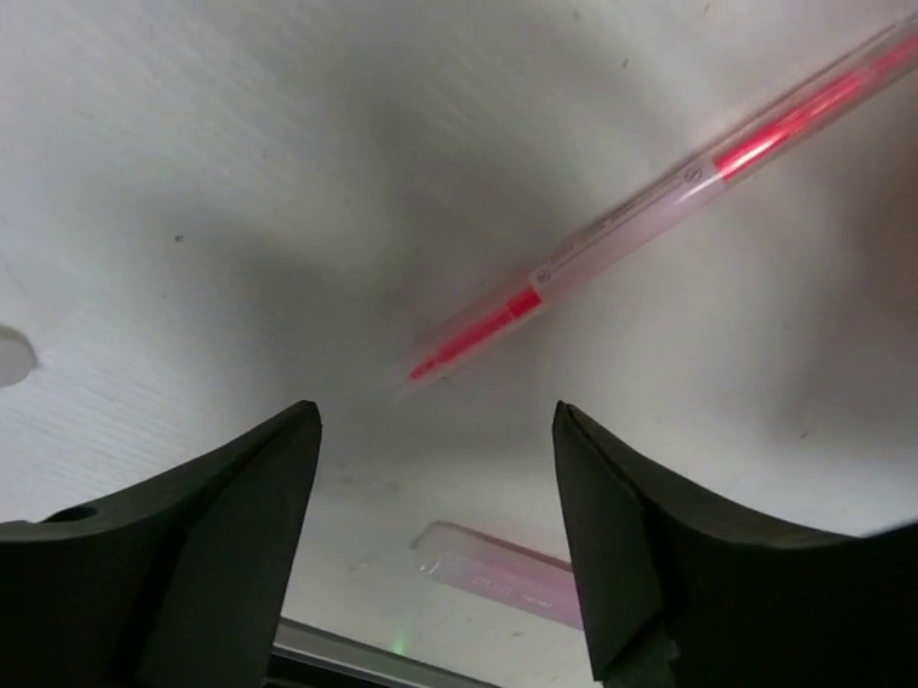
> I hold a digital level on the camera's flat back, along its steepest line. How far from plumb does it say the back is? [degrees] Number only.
52
